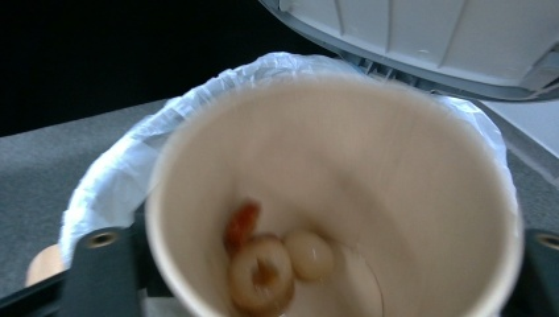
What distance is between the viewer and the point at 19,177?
122.4 centimetres

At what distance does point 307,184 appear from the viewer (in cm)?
14.1

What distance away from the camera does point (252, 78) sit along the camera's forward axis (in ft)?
0.695

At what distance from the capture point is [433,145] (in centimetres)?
8.5

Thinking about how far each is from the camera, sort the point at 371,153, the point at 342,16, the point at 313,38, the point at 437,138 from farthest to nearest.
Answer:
1. the point at 313,38
2. the point at 342,16
3. the point at 371,153
4. the point at 437,138

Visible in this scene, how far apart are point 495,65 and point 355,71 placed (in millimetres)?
82

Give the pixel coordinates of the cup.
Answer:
(343, 198)

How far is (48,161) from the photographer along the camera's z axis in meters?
1.288

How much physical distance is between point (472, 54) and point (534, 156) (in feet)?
5.003

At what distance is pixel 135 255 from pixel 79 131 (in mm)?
1661

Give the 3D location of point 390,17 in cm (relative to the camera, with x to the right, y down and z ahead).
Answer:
(6.0, -7.5, 15.2)

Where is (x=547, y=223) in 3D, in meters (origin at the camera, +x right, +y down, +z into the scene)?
(1.000, 0.244, 1.059)

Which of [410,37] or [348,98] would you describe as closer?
[348,98]

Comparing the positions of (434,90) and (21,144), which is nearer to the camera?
(434,90)

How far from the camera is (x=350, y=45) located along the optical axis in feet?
0.633

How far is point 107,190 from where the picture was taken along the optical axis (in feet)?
0.479

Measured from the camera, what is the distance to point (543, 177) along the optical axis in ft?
3.933

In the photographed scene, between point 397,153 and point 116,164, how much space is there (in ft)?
0.452
